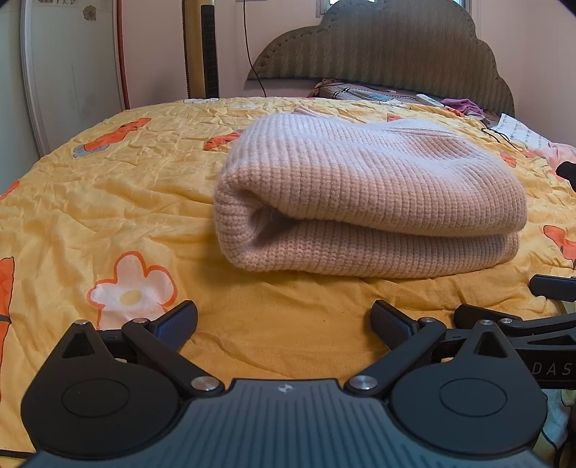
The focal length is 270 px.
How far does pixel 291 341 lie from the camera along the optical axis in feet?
0.44

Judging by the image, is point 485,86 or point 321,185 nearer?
point 321,185

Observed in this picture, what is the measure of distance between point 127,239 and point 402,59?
68.43 inches

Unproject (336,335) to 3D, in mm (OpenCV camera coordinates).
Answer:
(27, 51, 136)

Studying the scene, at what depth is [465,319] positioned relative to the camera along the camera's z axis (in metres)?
0.12

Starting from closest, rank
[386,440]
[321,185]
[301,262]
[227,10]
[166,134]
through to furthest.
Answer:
[386,440], [321,185], [301,262], [166,134], [227,10]

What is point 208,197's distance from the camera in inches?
8.99

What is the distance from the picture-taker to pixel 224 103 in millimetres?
613

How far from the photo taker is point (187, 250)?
17.9cm

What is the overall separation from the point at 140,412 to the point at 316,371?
9.3 cm

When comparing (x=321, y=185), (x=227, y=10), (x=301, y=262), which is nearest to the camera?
(x=321, y=185)

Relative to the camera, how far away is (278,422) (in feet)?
0.16

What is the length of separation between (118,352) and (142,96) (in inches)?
65.05

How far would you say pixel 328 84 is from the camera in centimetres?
124.4

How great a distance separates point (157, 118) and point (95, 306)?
51.1 centimetres

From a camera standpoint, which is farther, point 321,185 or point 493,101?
point 493,101

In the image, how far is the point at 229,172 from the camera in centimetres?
12.5

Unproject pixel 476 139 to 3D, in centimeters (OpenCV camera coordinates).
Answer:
(46.4, -24.3, 50.0)

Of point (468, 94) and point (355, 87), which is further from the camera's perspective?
point (468, 94)

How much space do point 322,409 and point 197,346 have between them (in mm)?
96

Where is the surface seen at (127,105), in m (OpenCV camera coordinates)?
(-0.924, -0.786, 1.244)

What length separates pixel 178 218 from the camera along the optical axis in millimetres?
211

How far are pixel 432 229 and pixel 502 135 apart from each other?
0.87 metres
